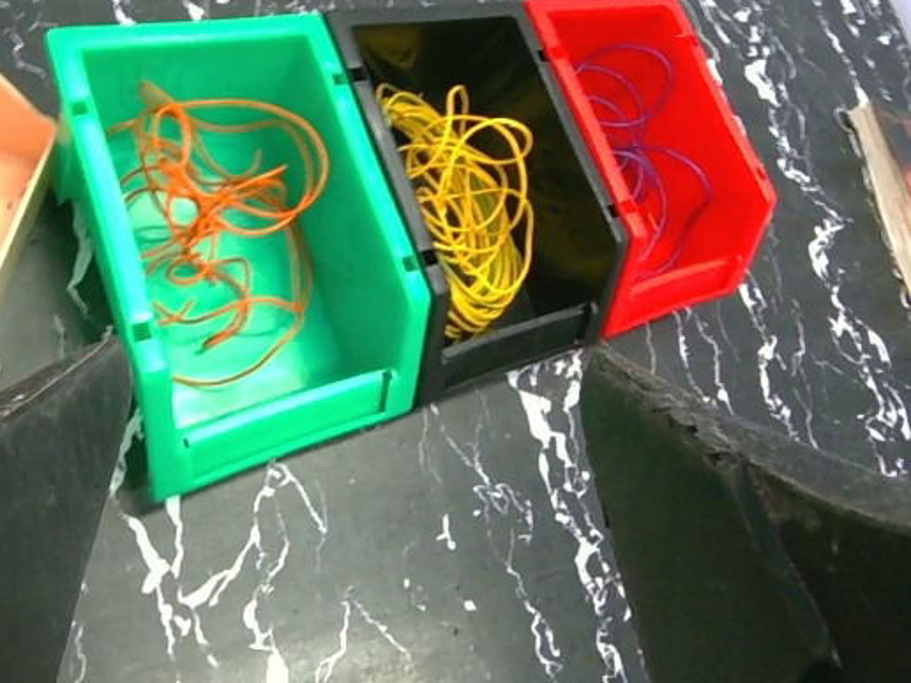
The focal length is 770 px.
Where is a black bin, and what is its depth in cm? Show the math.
Position in the image: (428, 48)
Edges: (446, 8), (532, 361)
Size in the image = √((532 - 446)² + (361 - 8)²) = 363 px
True size ≈ 18.1 cm
Distance = focal length × true size / size in the image = 770 × 18.1 / 363 = 38.4 cm
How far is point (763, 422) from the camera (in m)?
0.476
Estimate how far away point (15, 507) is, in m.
0.101
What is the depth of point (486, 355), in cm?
36.4
